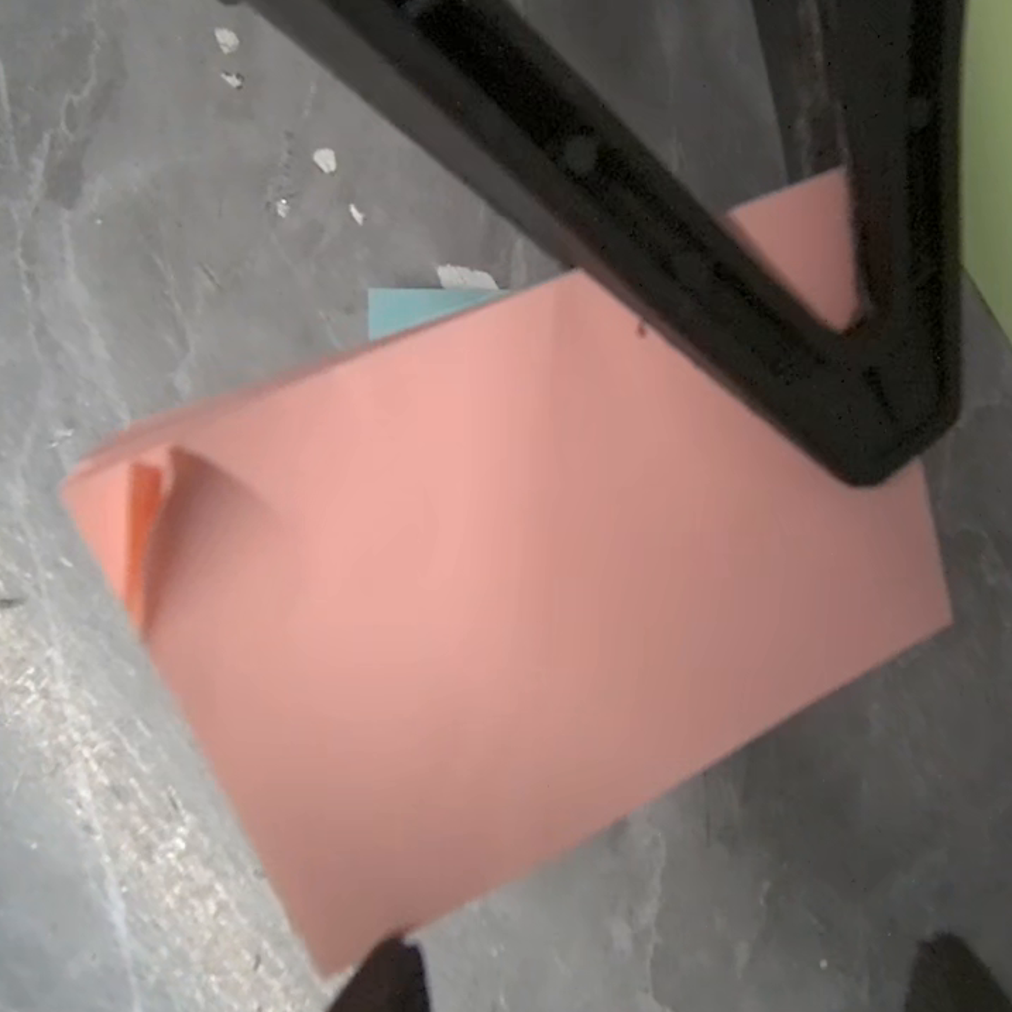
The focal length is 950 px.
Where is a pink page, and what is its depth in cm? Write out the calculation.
Position in the image: (480, 566)
Edges: (409, 332), (659, 793)
Span in pixels = sqrt((659 - 409)^2 + (793 - 332)^2) = 524 px
Actual span ≈ 5.2 cm
Depth = focal length * actual span / span in pixels = 950 * 5.2 / 524 = 9.4 cm
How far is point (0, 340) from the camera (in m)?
0.172
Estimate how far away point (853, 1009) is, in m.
0.206
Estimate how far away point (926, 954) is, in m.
0.090
